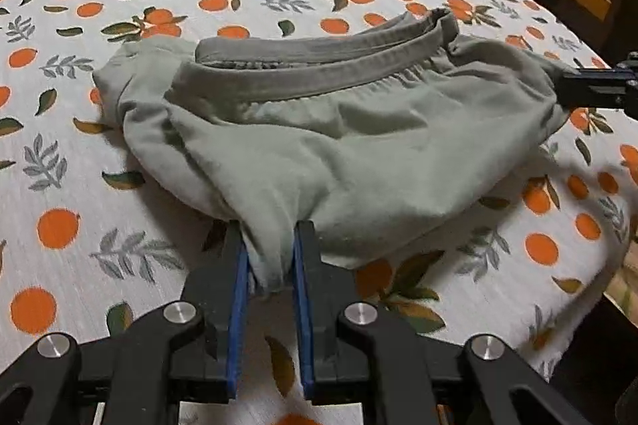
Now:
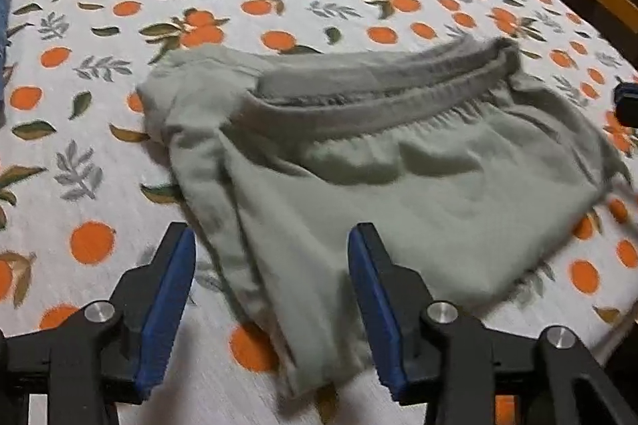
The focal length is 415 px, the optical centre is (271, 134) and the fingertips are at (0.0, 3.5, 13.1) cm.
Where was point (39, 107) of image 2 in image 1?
[8, 105]
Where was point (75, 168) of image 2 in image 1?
[41, 160]
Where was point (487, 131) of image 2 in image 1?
[430, 92]
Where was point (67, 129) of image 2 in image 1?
[33, 125]
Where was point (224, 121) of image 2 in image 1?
[167, 90]
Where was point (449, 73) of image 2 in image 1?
[386, 43]
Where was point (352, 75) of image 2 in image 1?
[287, 46]
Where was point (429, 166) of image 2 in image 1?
[370, 123]
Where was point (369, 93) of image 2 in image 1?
[305, 62]
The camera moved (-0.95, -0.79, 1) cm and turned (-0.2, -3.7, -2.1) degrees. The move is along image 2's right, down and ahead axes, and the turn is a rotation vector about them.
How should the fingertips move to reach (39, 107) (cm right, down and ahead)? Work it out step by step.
Match in image 1: (8, 105)
Lens distortion: too large to triangulate
Depth by eye: about 20.5 cm
Right of the camera: about -12.9 cm
Down from the camera: about -1.5 cm
Offset = (right, down, depth) - fingertips = (-12.9, -1.5, 20.5) - (0.0, 3.5, 13.1) = (-12.9, -5.0, 7.4) cm
Between the fingers? no
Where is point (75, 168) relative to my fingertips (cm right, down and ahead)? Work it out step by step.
Match in image 1: (41, 160)
Lens distortion: large, but it mostly cancels out here
With the camera's turn undone = (41, 160) rotated by (0.2, 3.7, 2.1) degrees = (74, 150)
Parallax in y = 150 - 168 = -18 px
Pixels from centre = 150 - 134 = 16 px
Depth = (focal length * move down - pixels from centre * move ahead) / parallax = (415 * (-0.79) - 16 * 1) / (-18) = (-327.85 - 16) / (-18) = -343.85 / (-18) = 19.1 cm
Right of the camera: about -9.8 cm
Down from the camera: about 1.7 cm
Offset = (right, down, depth) - fingertips = (-9.8, 1.7, 19.1) - (0.0, 3.5, 13.1) = (-9.8, -1.8, 6.0) cm
Between the fingers? no
